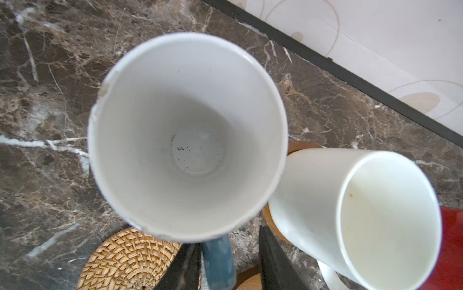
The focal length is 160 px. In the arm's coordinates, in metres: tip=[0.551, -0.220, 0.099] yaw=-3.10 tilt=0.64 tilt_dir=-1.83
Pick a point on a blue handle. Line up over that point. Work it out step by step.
Blue handle: at (219, 264)
Where the gripper would land: (228, 239)
Offset right in the picture ~ -0.007 m
Offset up in the picture ~ -0.005 m
Picture right, in the arm's axes = (cos(yaw), sin(yaw)) = (cos(-3.10), sin(-3.10)) = (-0.999, -0.042)
Picture up, in the arm's axes = (-sin(yaw), cos(yaw)) = (0.042, -0.999)
Move = offset right * picture right + offset up * picture up = -0.007 * (-0.999, -0.042) + (-0.005) * (0.042, -0.999) = (0.007, 0.005) m
New position = tip + move = (0.551, -0.220) + (0.007, 0.005) = (0.558, -0.215) m
Distance to move = sqrt(0.007**2 + 0.005**2) = 0.009 m
Already lined up (within 0.02 m)? 0.009 < 0.02, so yes
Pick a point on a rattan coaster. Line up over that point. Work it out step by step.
Rattan coaster: at (129, 262)
Where the gripper would land: (228, 239)
Offset right in the picture ~ -0.075 m
Offset up in the picture ~ -0.041 m
Picture right, in the arm's axes = (cos(yaw), sin(yaw)) = (cos(-3.10), sin(-3.10)) = (-0.999, -0.042)
Picture up, in the arm's axes = (-sin(yaw), cos(yaw)) = (0.042, -0.999)
Move = offset right * picture right + offset up * picture up = -0.075 * (-0.999, -0.042) + (-0.041) * (0.042, -0.999) = (0.073, 0.044) m
New position = tip + move = (0.551, -0.220) + (0.073, 0.044) = (0.624, -0.176) m
Distance to move = sqrt(0.073**2 + 0.044**2) = 0.085 m
Already lined up (within 0.02 m)? 0.085 >= 0.02, so no
